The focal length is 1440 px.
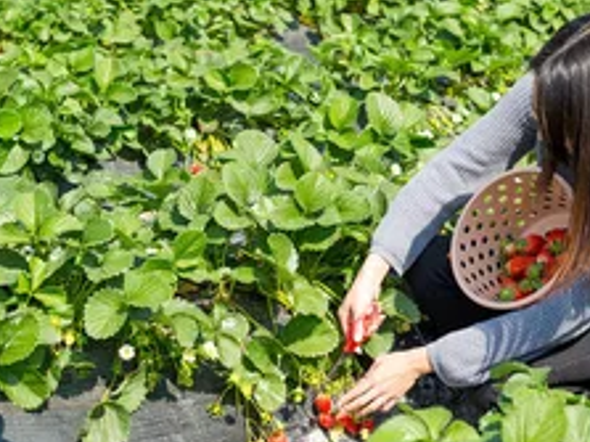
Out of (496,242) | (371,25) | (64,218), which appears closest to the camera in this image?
(64,218)

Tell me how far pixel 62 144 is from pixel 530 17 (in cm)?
215

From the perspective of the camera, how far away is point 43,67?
4154 millimetres

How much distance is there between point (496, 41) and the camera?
4785mm

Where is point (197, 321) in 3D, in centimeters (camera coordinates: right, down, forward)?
(-19, 19, 273)

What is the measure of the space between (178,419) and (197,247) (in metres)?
0.35

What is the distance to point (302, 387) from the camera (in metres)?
3.00

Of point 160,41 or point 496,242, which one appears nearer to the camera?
point 496,242

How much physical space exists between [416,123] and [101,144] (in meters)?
0.83

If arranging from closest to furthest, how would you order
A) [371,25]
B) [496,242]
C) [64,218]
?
[64,218] → [496,242] → [371,25]

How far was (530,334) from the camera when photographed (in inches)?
113

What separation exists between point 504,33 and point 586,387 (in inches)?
85.6

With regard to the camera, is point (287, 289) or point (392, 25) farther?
point (392, 25)

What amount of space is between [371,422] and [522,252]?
1.73 feet

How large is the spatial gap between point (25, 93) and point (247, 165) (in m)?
0.83

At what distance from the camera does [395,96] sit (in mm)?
4458

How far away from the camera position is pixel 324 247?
297 cm

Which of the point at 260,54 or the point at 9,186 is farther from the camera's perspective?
the point at 260,54

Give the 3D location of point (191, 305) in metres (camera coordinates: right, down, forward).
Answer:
(-0.20, 0.16, 2.76)

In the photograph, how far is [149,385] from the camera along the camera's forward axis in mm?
2791

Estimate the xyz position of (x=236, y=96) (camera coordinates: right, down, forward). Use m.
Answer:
(-0.16, -0.35, 4.03)

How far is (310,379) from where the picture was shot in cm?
298

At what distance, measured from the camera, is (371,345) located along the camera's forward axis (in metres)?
2.99
